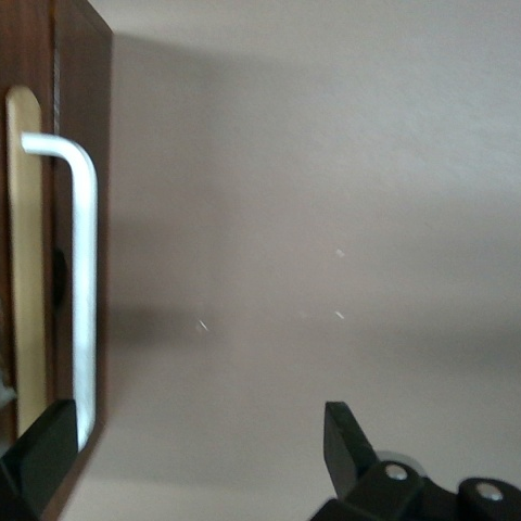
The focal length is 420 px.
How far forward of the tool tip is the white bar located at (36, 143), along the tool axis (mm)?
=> 43 mm
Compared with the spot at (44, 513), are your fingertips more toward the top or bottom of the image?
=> top
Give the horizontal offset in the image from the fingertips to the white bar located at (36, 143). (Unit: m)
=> left by 0.079 m
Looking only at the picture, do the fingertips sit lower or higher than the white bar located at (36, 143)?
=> lower
